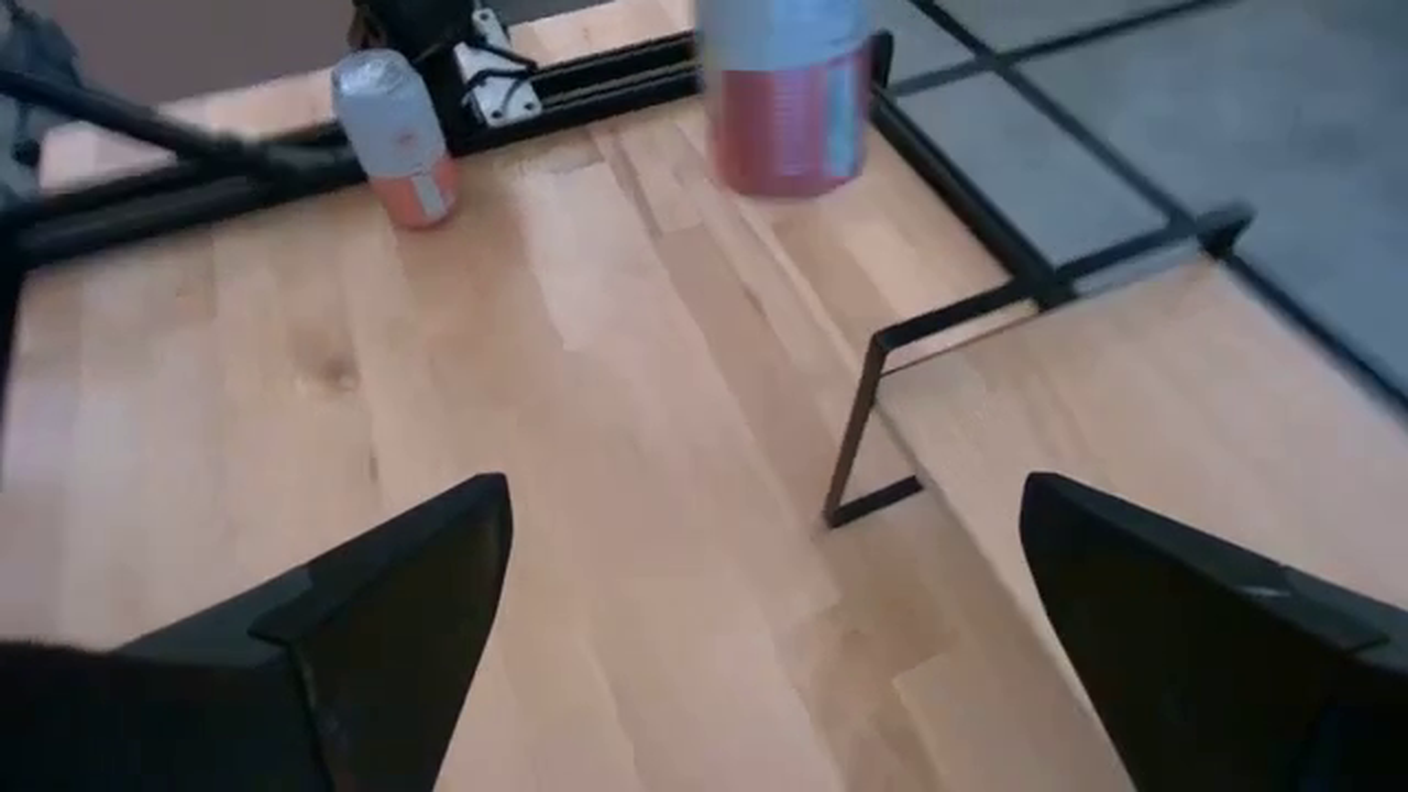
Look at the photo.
Would getting the canned beverage @ (383, 106) to the can @ (784, 51) involve moving it closer to the camera or farther from the camera?
closer
The can @ (784, 51): which way does the canned beverage @ (383, 106) have to move to get there, right or left?
right
Quick one: the canned beverage @ (383, 106) wider than 4 cm?
yep
